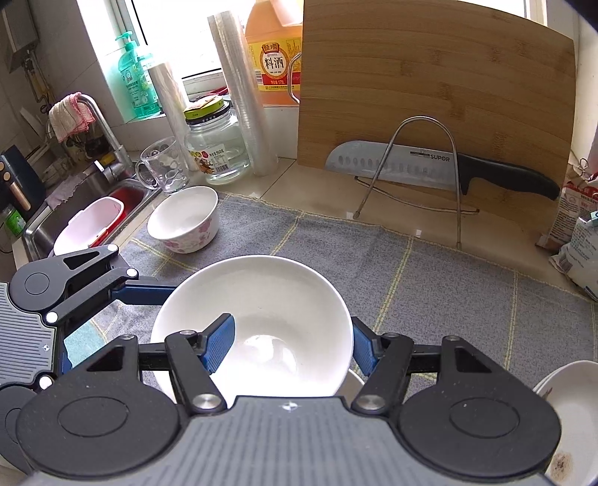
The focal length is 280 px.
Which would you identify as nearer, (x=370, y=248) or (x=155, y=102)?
(x=370, y=248)

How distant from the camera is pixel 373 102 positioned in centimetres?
28.3

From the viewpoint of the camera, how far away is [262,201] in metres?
0.420

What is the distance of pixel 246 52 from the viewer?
0.326m

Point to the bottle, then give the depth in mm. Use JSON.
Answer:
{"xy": [275, 56], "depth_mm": 359}

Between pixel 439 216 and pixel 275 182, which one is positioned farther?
pixel 275 182

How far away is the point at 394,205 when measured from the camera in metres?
0.367

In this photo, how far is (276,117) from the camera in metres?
0.445

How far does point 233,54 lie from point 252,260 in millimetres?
344

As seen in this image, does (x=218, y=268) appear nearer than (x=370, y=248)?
Yes

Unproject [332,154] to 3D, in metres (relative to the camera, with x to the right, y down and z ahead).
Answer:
(0.055, -0.130, 0.336)

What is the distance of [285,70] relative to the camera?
1.217 ft

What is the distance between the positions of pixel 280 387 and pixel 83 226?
68.2 cm

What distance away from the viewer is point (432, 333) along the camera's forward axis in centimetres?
24.1

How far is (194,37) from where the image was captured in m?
0.528

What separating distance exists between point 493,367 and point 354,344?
0.210 ft

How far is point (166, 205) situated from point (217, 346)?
34.6 centimetres

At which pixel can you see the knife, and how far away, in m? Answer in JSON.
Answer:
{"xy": [430, 165], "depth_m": 0.272}

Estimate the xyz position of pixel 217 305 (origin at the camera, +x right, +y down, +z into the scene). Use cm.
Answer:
(-4.2, 2.9, 15.7)
